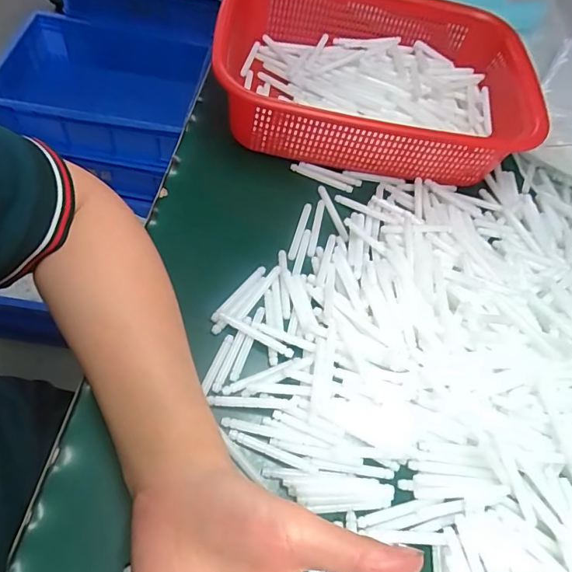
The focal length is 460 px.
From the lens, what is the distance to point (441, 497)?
0.930 feet

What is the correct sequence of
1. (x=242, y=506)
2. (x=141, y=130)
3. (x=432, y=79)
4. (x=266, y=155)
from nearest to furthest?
(x=242, y=506) → (x=266, y=155) → (x=432, y=79) → (x=141, y=130)

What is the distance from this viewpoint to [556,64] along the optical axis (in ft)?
1.658

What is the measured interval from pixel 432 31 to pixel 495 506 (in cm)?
43.8

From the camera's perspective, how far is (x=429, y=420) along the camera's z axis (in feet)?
0.976

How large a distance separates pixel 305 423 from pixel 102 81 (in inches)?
39.71

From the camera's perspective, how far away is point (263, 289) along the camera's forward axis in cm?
33.7

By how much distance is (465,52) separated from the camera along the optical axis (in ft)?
1.604

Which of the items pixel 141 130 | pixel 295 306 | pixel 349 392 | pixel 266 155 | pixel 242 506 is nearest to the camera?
pixel 242 506

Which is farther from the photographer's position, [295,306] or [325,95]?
[325,95]

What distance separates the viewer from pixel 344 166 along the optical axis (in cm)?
40.9

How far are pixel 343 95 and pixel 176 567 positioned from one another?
1.292 feet

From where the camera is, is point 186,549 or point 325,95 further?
point 325,95

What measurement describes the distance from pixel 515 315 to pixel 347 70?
28.3 centimetres

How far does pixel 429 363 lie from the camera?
312 millimetres

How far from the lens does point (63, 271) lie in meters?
0.269

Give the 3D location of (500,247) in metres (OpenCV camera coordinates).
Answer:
(0.177, -0.032, 0.388)

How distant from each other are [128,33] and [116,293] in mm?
912

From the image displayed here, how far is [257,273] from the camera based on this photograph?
1.124ft

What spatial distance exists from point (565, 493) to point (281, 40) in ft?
1.529

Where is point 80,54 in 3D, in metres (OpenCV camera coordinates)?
(-0.450, -0.506, 0.982)

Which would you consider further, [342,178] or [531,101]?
[531,101]

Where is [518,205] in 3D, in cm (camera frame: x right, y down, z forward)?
(20.8, -7.2, 41.9)
